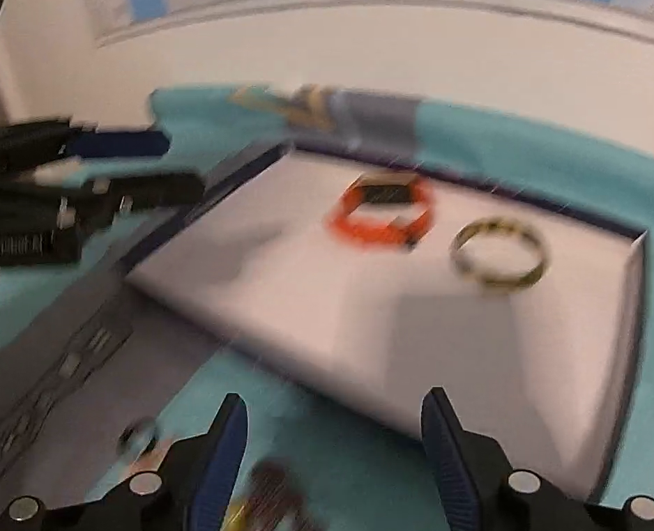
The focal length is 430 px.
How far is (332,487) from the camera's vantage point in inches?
6.56

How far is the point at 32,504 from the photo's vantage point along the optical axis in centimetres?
5.8

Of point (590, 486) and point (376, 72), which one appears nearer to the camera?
point (590, 486)

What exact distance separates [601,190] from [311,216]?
234 millimetres

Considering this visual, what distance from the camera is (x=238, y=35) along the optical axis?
454 mm

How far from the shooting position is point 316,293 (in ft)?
0.842

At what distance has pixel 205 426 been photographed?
199mm

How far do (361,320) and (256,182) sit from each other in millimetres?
172

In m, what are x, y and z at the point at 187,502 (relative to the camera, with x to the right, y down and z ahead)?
(-0.027, 0.044, 0.069)

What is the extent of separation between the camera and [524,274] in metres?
0.243

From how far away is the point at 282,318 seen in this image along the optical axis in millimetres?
246

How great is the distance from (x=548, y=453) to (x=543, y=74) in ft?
0.931

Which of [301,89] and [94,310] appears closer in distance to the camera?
[94,310]

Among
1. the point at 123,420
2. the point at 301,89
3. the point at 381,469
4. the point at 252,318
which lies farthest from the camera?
the point at 301,89

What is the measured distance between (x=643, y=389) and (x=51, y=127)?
1.132 ft

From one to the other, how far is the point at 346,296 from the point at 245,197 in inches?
5.52

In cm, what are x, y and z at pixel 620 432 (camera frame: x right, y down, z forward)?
(11.5, 6.3, 12.9)

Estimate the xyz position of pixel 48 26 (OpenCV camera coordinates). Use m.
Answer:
(-0.631, -0.561, 0.710)

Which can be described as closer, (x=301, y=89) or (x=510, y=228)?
(x=510, y=228)

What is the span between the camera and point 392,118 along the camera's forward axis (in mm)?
382

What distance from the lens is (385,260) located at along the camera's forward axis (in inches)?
10.64

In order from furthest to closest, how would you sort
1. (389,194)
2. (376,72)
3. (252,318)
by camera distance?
1. (376,72)
2. (389,194)
3. (252,318)

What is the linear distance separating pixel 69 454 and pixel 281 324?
0.483 ft
